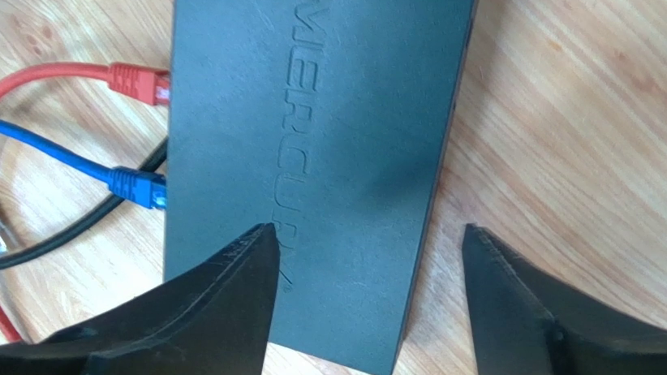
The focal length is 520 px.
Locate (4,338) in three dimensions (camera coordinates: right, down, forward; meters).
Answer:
(-0.194, 0.089, 0.323)

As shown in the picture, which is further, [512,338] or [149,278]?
[149,278]

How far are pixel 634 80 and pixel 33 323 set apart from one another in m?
0.325

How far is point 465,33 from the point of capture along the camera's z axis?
152 mm

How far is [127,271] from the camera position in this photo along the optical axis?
10.62 inches

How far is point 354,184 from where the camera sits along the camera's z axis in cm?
17.7

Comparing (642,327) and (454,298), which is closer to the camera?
(642,327)

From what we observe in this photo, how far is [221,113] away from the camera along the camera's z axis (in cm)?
18.8

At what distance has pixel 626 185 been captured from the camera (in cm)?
17.1

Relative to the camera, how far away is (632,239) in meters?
0.175

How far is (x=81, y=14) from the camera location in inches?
9.28

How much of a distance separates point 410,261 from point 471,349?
60 mm

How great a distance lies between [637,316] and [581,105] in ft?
0.263

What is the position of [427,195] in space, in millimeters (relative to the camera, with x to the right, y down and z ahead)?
(31, 2, 169)

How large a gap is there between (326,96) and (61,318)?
0.219 meters

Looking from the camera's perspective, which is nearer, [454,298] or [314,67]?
[314,67]

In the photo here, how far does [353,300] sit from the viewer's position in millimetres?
190

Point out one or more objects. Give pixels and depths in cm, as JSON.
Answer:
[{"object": "blue plug", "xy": [140, 187], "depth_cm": 22.0}, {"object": "switch port", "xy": [171, 135], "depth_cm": 19.8}, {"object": "red plug", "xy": [140, 81], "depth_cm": 20.4}]
